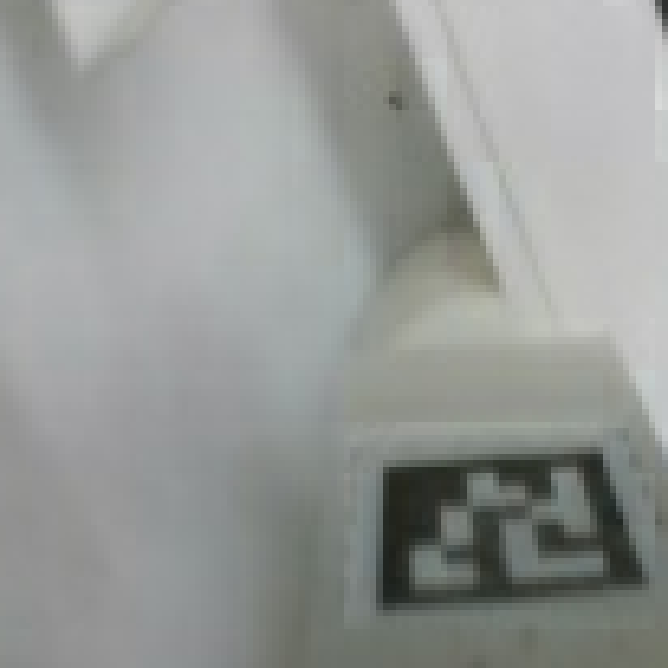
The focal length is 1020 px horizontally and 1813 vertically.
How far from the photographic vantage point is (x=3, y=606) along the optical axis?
0.157 meters

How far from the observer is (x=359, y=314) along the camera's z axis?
0.148 m

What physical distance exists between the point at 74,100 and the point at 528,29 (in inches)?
2.56

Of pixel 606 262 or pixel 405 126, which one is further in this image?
pixel 405 126

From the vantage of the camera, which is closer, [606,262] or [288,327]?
[606,262]

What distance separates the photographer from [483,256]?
13.1 centimetres

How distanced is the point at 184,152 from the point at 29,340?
0.027m

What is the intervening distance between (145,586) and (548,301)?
0.068 metres

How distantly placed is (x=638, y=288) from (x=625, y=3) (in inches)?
0.73

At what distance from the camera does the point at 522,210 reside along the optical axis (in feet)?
0.388

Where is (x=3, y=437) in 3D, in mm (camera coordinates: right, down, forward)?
(-47, 9, 154)

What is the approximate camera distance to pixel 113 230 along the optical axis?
149mm

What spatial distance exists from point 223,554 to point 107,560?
0.017 m

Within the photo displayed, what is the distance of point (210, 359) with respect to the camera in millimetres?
151

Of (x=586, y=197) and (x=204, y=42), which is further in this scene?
(x=204, y=42)

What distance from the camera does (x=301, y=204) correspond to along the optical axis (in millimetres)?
147

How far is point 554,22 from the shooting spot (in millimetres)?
115

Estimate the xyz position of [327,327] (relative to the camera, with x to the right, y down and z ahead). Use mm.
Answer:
(-1, -1, 149)

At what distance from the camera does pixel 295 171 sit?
146mm

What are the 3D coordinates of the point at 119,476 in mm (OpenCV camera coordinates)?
(-31, 12, 154)
